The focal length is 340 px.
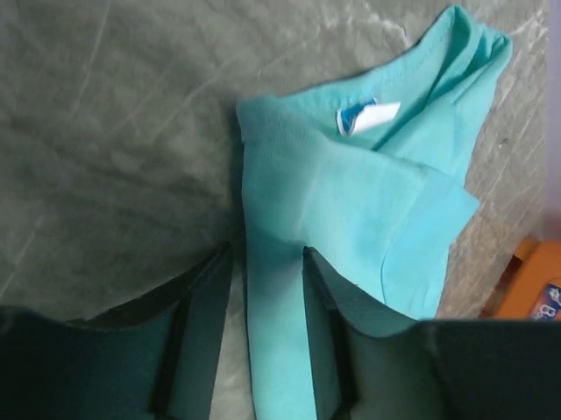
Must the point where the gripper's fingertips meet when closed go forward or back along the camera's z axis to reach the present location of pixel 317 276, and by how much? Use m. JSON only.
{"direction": "back", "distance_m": 0.042}

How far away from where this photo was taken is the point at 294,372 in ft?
0.651

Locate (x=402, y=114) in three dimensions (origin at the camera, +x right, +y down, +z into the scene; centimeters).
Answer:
(7.0, -5.5, 19.3)

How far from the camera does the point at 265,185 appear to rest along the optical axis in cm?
13.8

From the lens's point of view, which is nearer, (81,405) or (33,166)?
(81,405)

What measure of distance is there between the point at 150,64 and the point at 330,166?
81 mm

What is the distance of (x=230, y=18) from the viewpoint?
0.114 meters

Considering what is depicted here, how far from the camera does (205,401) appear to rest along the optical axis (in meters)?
0.101

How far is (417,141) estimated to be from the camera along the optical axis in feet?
0.648

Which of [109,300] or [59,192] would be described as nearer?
[59,192]

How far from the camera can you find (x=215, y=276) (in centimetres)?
11.2

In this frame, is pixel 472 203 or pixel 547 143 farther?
pixel 547 143

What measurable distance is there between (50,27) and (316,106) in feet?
0.326

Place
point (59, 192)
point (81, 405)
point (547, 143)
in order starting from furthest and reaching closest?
point (547, 143), point (59, 192), point (81, 405)

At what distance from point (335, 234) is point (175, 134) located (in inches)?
3.71

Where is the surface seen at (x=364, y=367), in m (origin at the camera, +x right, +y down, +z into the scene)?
(0.013, 0.023, 0.051)

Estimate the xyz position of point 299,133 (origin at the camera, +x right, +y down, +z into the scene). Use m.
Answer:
(0.008, -0.030, 0.132)

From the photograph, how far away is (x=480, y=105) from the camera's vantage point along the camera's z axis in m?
0.226

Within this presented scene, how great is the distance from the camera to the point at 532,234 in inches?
25.59

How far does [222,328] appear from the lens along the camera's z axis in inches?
4.99

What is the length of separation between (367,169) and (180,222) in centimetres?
9.5

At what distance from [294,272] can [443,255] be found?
0.184 meters

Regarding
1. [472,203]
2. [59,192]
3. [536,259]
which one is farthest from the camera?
[536,259]

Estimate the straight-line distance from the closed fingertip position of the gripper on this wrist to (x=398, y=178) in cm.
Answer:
9.2

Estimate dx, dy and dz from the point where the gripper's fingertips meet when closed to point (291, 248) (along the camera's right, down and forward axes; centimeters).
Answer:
(1.1, -0.1, 0.6)

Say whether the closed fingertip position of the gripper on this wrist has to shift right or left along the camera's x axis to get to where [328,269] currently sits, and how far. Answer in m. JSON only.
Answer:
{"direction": "right", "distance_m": 0.022}
